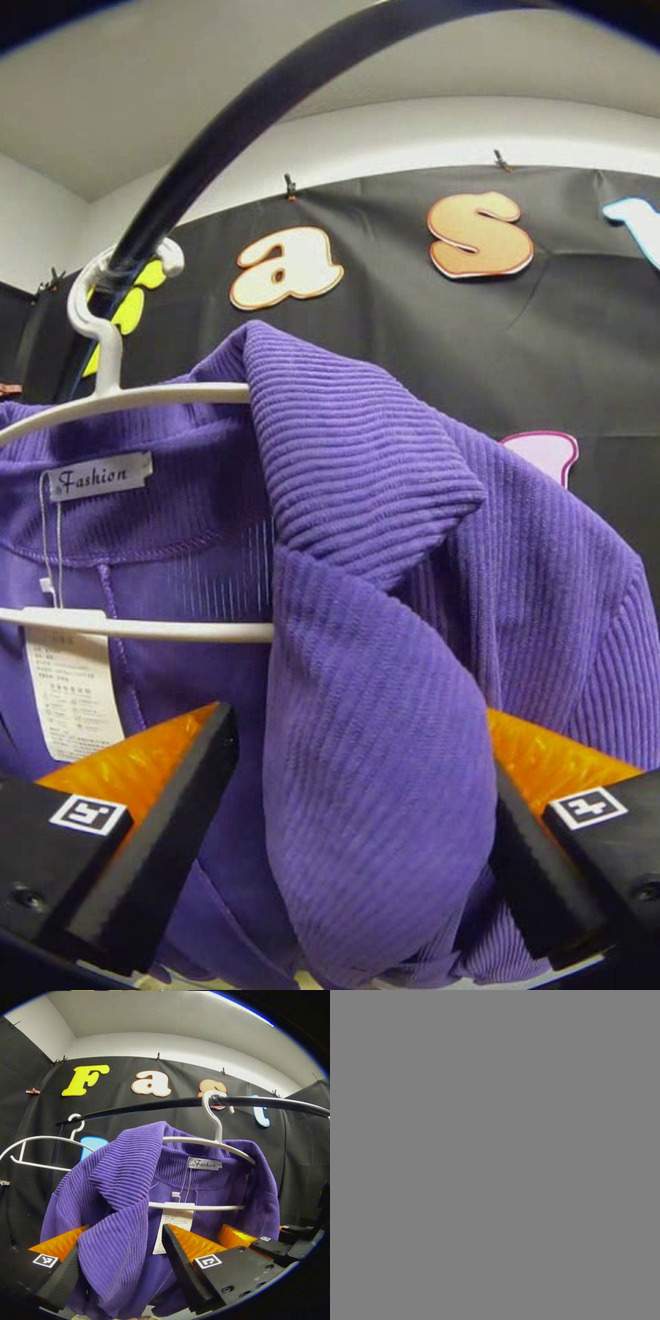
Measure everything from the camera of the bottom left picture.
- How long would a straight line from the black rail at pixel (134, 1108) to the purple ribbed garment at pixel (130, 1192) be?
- 8.4 inches
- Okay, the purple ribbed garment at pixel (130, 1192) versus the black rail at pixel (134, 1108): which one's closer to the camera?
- the purple ribbed garment
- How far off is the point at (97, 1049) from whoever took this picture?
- 34.5 inches
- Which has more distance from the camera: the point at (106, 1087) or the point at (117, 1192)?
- the point at (106, 1087)
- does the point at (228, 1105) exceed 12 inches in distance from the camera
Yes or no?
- no
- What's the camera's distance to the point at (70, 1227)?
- 4.2 inches
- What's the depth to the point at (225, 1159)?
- 8.4 inches
